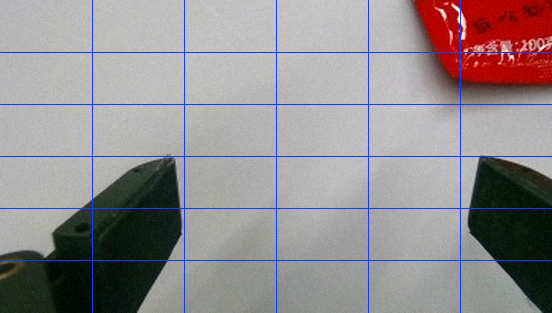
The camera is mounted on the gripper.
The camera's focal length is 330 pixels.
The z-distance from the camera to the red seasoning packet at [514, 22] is 14.6 cm.
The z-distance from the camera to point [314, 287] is 11.8 cm.
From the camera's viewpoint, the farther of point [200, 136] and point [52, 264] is point [200, 136].
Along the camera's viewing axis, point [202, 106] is 16.6 cm out.
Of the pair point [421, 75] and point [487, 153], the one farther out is point [421, 75].
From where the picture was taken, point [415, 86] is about 15.5 cm away.
